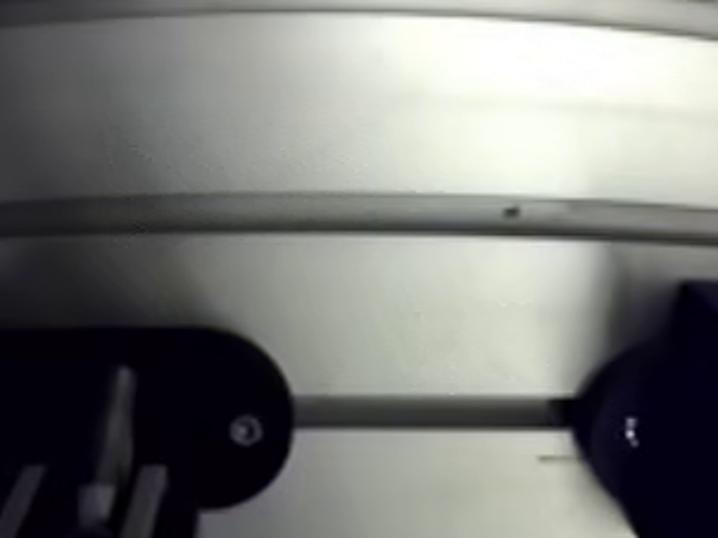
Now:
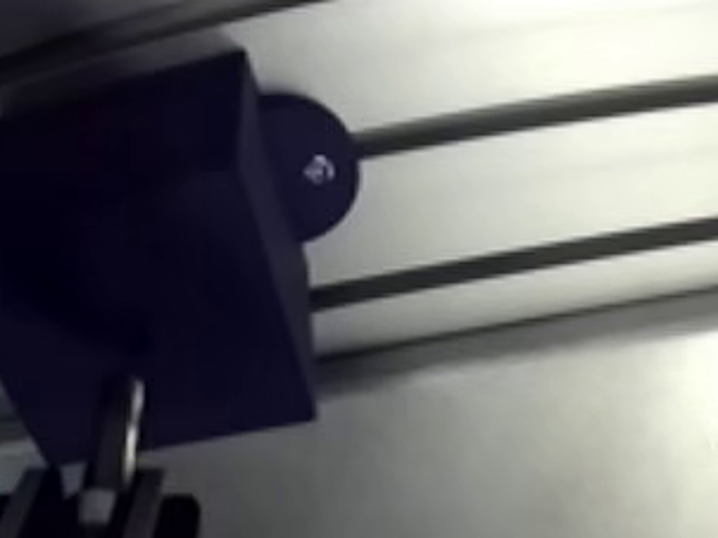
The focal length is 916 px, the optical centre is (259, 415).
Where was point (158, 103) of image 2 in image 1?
out of view
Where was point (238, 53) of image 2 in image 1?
out of view
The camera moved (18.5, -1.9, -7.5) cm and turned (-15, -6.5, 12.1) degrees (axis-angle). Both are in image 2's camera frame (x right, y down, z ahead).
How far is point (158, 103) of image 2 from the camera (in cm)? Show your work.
Same point in image 1: out of view, so can't triangulate
Depth ~ 21.8 cm
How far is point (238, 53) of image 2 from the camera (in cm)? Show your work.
Same point in image 1: out of view, so can't triangulate
Depth ~ 23.1 cm
